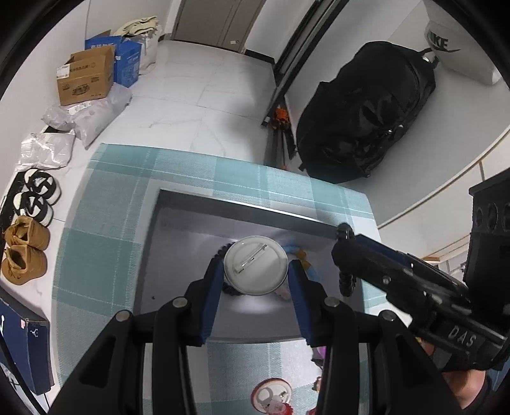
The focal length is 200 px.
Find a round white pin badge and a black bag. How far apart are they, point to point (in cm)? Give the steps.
Round white pin badge: at (255, 270), depth ≈ 12.1 cm
Black bag: at (367, 112), depth ≈ 31.6 cm
Difference in the image plane ≈ 34.4 cm
Depth difference = 31.6 - 12.1 = 19.5 cm
Total distance = √(difference in the image plane² + depth difference²) = √(34.4² + 19.5²) = 39.5 cm
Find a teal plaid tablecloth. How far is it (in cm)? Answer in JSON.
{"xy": [105, 243], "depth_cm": 14.2}
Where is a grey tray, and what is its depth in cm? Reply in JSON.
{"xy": [242, 208], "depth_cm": 15.0}
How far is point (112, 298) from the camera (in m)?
0.125
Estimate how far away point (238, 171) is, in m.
0.243
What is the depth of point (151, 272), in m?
0.150
